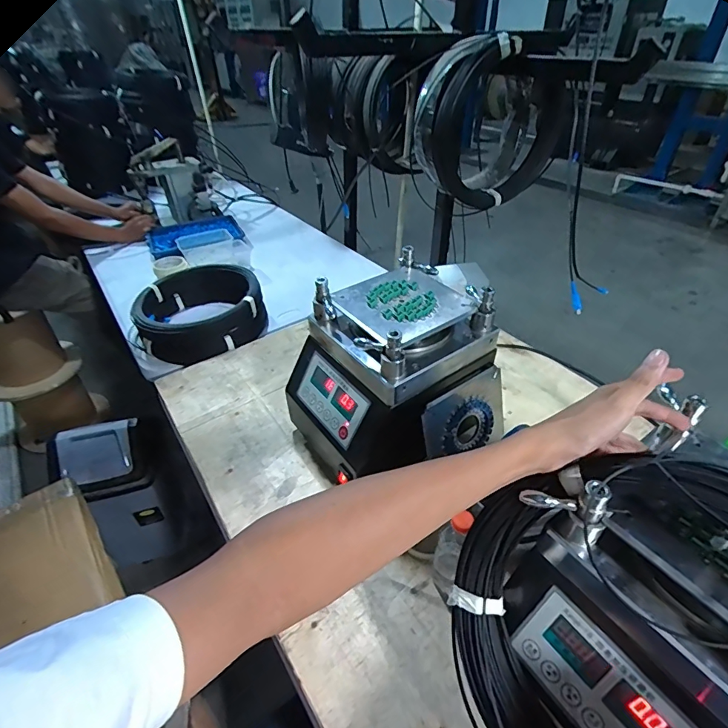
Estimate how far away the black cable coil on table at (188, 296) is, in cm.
107.2
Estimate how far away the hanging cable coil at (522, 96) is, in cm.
92.4
